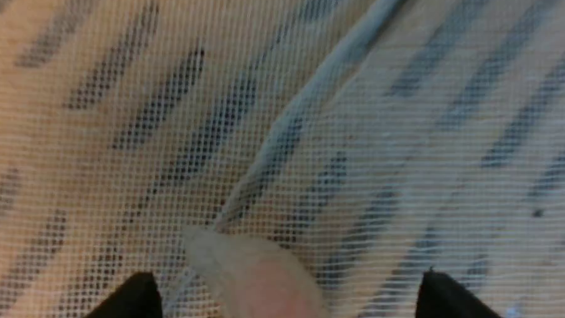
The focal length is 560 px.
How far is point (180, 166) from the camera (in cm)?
13.4
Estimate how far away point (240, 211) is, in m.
0.134
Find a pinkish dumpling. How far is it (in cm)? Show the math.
Pixel: (270, 308)
Opposite edges: (220, 317), (322, 293)
Size in pixels = √((322 - 220)² + (317 - 293)²) = 105 px
Physical size ≈ 2.4 cm
Distance = focal length · physical size / size in pixels = 560 · 2.4 / 105 = 12.8 cm
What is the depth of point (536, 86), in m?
0.138
